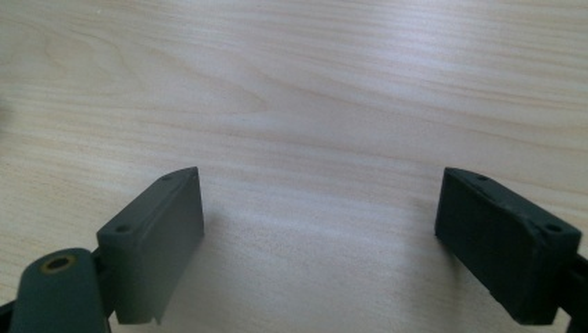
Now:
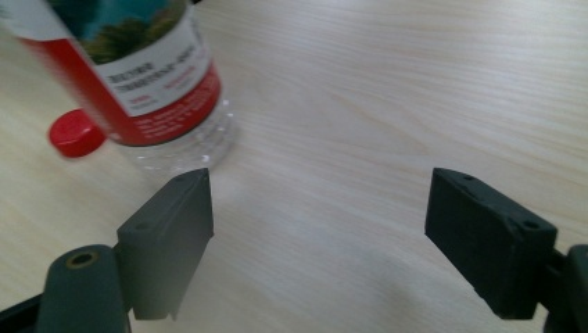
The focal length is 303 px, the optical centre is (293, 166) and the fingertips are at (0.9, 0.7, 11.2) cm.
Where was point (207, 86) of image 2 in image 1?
out of view
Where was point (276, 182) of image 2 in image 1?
[59, 177]
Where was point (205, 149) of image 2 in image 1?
out of view
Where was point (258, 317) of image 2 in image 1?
out of view
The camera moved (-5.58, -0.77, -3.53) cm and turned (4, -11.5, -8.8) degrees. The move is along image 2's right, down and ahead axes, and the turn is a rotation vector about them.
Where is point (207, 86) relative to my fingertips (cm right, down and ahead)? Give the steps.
Match in image 1: out of view, so can't triangulate
Depth by eye ≈ 13.5 cm
Right of the camera = (x - centre x) × depth / focal length = (207 - 293) × 13.5 / 303 = -3.8 cm
Down from the camera = (y - centre y) × depth / focal length = (86 - 166) × 13.5 / 303 = -3.6 cm
Offset = (right, down, depth) - fingertips = (-3.8, -3.6, 13.5) - (0.9, 0.7, 11.2) = (-4.7, -4.3, 2.3) cm
Between the fingers? no
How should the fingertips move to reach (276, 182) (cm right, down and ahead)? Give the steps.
Match in image 1: (59, 177)
Lens distortion: small
Without the rotation = (59, 177) rotated by (-4, 11.5, 8.8) degrees = (143, 168)
Disparity in x = 143 - 276 = -133 px
Pixels from centre = 143 - 293 = -150 px
Depth = (focal length × move right - pixels from centre × move ahead) / disparity = (303 × (-5.58) - (-150) × (-3.53)) / (-133) = (-1690.74 - 529.5) / (-133) = -2220.24 / (-133) = 16.7 cm
Right of the camera = (x - centre x) × depth / focal length = (276 - 293) × 16.7 / 303 = -0.9 cm
Down from the camera = (y - centre y) × depth / focal length = (182 - 166) × 16.7 / 303 = 0.9 cm
Offset = (right, down, depth) - fingertips = (-0.9, 0.9, 16.7) - (0.9, 0.7, 11.2) = (-1.8, 0.2, 5.5) cm
Between the fingers? no
